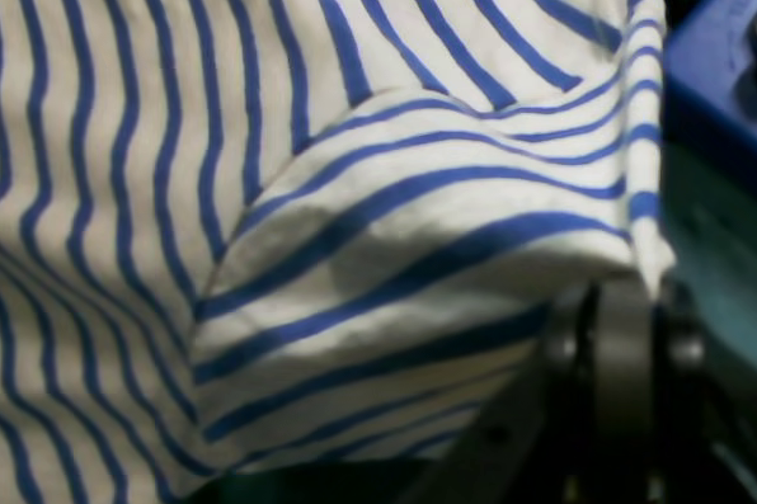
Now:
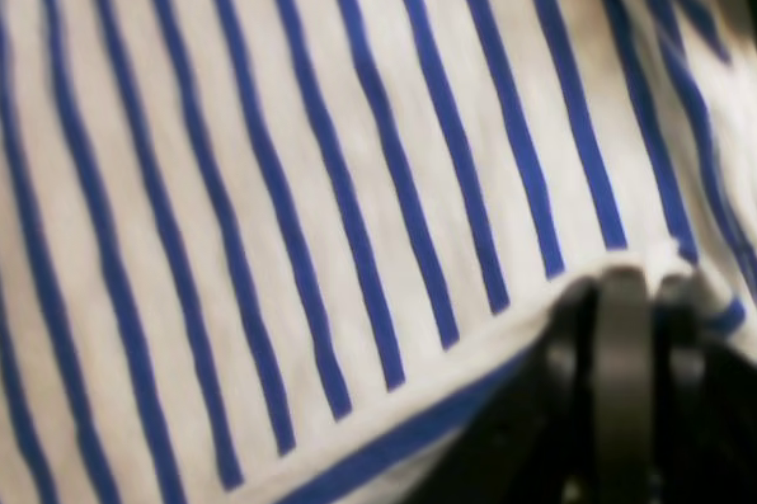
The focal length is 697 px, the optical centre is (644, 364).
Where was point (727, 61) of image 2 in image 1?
out of view
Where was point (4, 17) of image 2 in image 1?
out of view
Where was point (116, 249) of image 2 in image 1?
out of view
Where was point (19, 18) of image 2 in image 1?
out of view
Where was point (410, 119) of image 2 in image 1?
out of view
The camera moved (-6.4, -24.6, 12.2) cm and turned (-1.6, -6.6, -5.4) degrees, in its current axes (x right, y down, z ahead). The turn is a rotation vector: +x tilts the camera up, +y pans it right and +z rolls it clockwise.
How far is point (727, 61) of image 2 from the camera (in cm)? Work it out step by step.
Same point in image 1: out of view, so can't triangulate
Estimated depth ~ 17.7 cm
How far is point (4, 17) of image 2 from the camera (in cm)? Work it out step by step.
Same point in image 1: out of view, so can't triangulate
Estimated depth ~ 21.1 cm
